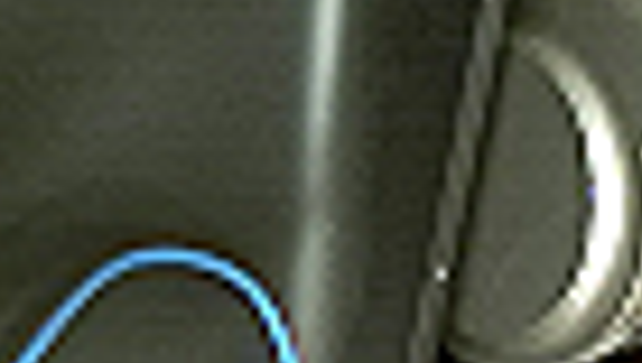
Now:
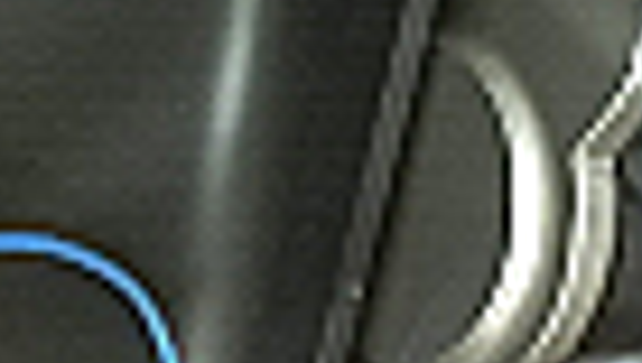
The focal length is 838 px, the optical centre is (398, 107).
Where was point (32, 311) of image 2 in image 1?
[163, 312]
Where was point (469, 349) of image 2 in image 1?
[555, 321]
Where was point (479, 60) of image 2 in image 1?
[553, 60]
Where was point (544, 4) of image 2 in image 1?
[612, 5]
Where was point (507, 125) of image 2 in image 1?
[581, 120]
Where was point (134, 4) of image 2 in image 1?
[229, 27]
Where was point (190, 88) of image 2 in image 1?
[282, 97]
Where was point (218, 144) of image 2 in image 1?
[310, 146]
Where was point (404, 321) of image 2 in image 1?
[492, 295]
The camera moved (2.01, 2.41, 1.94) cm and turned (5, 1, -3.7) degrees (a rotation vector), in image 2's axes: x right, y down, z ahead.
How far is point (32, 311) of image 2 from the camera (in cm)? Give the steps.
In image 1: (163, 312)
Lens distortion: small
Without the rotation = (163, 312) rotated by (-5, -1, 3.7) degrees = (125, 376)
Shift in x = 125 − 32 = 93 px
Pixels from centre = 125 − 398 = -273 px
Depth = (focal length × move right − pixels from centre × move ahead) / shift = (838 × 2.01 − (-273) × 1.94) / 93 = (1684.38 − (-529.62)) / 93 = 2214 / 93 = 23.8 cm
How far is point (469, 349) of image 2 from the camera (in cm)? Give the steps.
In image 1: (555, 321)
Lens distortion: small
Without the rotation = (555, 321) rotated by (-5, -1, 3.7) degrees = (527, 410)
Shift in y = 410 − 349 = 61 px
Pixels from centre = 410 − 107 = 303 px
Depth = (focal length × move down − pixels from centre × move ahead) / shift = (838 × 2.41 − 303 × 1.94) / 61 = (2019.58 − 587.82) / 61 = 1431.76 / 61 = 23.5 cm
